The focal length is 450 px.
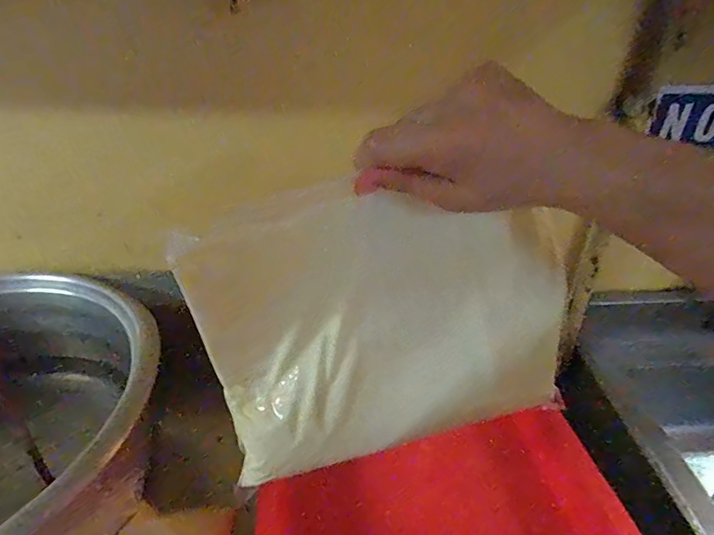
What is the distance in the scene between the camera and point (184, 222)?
0.63 m

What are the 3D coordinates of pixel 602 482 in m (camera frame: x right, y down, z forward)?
(0.251, 0.221, 0.460)

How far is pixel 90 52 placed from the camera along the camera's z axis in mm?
528

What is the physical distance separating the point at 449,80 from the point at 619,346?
540 millimetres

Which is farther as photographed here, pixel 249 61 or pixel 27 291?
pixel 27 291

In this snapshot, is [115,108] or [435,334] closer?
[435,334]

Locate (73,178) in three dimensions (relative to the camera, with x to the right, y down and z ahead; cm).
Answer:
(-37.1, -11.7, 58.9)

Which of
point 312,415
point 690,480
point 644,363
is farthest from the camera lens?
point 644,363

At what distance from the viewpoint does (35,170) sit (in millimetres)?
574

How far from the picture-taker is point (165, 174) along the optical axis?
1.978 feet

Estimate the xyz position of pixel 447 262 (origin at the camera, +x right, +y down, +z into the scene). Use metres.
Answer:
(0.059, -0.003, 0.293)

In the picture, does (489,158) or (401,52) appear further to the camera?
(401,52)

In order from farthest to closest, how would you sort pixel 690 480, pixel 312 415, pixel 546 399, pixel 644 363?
pixel 644 363, pixel 690 480, pixel 546 399, pixel 312 415

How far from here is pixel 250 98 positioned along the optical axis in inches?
22.23

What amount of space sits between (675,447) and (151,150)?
3.291 ft

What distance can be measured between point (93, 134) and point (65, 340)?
11.17 inches

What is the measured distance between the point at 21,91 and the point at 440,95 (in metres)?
0.51

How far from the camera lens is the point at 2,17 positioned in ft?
1.63

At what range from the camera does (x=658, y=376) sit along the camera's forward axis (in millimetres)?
776

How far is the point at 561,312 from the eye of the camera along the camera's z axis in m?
0.35

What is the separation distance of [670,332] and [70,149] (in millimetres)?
889

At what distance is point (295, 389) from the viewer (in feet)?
0.99

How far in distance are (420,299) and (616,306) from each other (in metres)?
0.55
